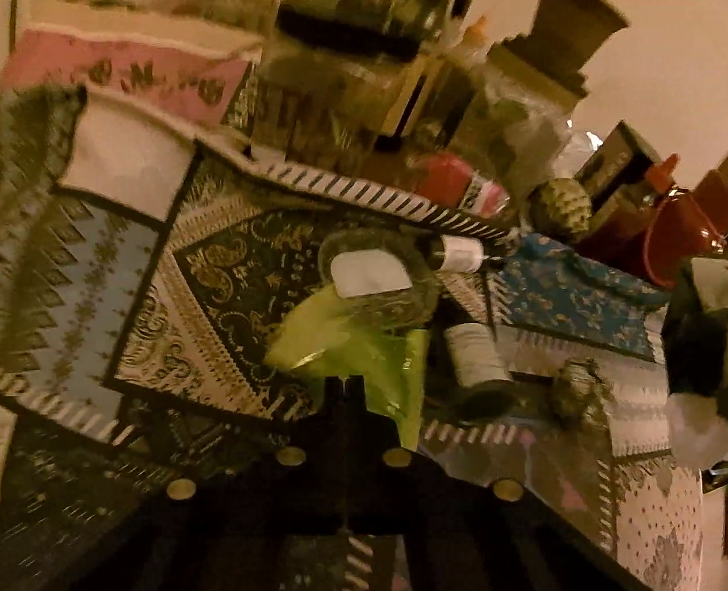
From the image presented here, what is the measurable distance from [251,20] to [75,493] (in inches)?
16.67

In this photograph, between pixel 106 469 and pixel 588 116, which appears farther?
pixel 588 116

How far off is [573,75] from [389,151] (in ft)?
0.54

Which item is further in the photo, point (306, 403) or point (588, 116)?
point (588, 116)

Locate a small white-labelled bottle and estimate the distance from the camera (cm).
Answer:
[477, 356], 18.4 cm

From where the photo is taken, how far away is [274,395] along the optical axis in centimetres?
18.7

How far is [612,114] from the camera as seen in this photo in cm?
42.0

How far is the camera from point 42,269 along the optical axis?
0.15 metres

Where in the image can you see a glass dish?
[379, 284]

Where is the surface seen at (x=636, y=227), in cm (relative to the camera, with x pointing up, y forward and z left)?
(8.0, 32.2, -32.4)

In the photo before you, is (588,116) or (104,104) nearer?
(104,104)

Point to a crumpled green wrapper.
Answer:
[345,342]

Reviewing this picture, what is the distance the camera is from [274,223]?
245mm

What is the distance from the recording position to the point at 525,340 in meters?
0.27

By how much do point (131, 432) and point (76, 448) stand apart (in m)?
0.04

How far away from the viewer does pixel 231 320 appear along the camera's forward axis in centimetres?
20.3

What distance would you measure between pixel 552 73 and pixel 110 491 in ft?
1.29

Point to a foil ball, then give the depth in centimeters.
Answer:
[581,394], 21.4 centimeters

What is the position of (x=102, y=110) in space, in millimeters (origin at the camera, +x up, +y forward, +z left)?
(120, 157, 165)

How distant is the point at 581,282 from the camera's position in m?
0.34

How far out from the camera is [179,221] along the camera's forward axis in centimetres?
20.6
